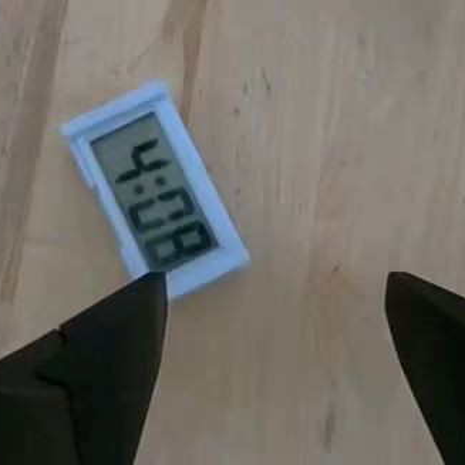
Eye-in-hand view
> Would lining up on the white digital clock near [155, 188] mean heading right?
Nope
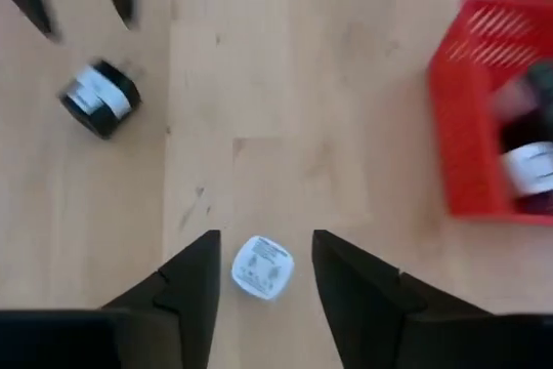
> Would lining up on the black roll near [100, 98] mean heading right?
Nope
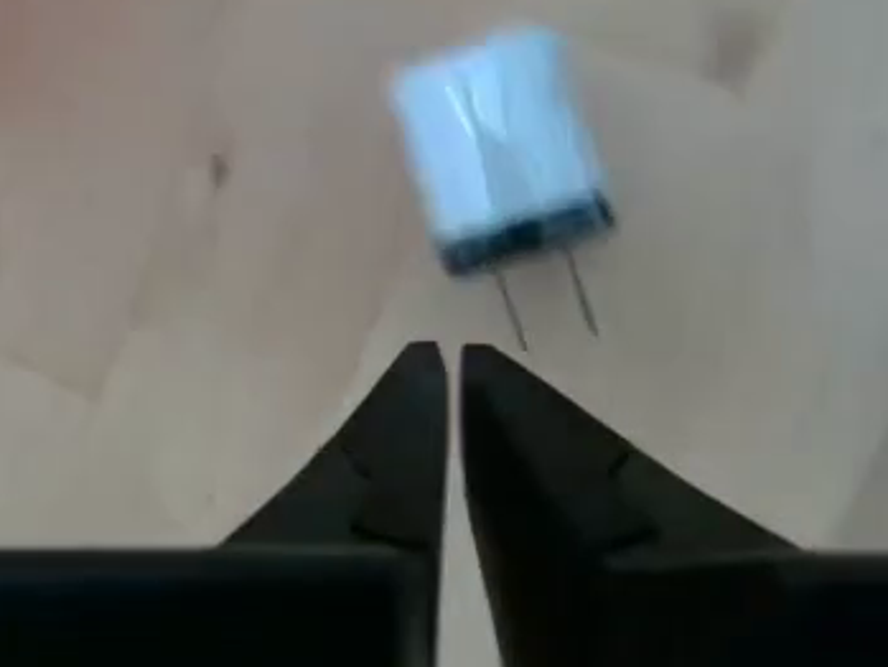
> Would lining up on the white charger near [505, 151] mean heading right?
Yep
